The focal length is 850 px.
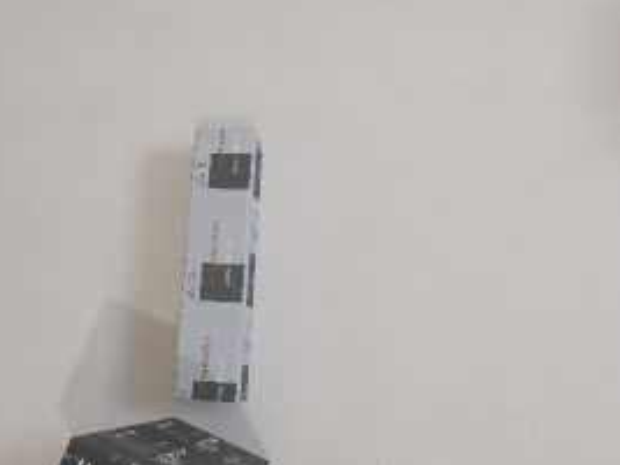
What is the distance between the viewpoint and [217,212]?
580 mm

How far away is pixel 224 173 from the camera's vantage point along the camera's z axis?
1.917 feet

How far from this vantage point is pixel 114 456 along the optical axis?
0.415 m

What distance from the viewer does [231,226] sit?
57.8 centimetres

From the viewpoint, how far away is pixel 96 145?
64.4 cm

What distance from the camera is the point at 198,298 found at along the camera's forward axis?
57.2 centimetres
